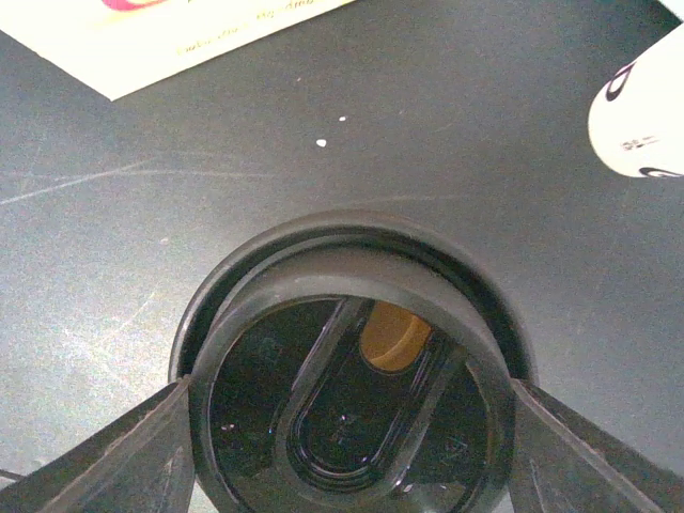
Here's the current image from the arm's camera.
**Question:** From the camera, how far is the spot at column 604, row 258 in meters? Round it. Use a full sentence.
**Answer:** The depth of the spot at column 604, row 258 is 0.24 meters.

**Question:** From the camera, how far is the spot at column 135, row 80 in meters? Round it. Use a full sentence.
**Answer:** The depth of the spot at column 135, row 80 is 0.21 meters.

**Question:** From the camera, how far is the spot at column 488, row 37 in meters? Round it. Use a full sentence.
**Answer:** The depth of the spot at column 488, row 37 is 0.23 meters.

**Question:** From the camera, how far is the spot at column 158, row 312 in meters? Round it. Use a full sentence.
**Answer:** The depth of the spot at column 158, row 312 is 0.22 meters.

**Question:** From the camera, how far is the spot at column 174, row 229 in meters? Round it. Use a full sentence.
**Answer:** The depth of the spot at column 174, row 229 is 0.22 meters.

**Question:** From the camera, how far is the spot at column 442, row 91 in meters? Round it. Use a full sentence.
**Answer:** The depth of the spot at column 442, row 91 is 0.23 meters.

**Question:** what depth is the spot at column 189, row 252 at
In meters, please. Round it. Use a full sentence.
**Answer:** The z-distance from the camera to the spot at column 189, row 252 is 0.22 meters.

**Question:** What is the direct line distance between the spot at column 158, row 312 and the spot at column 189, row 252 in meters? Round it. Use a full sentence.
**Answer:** The 3D distance between the spot at column 158, row 312 and the spot at column 189, row 252 comes to 0.04 meters.

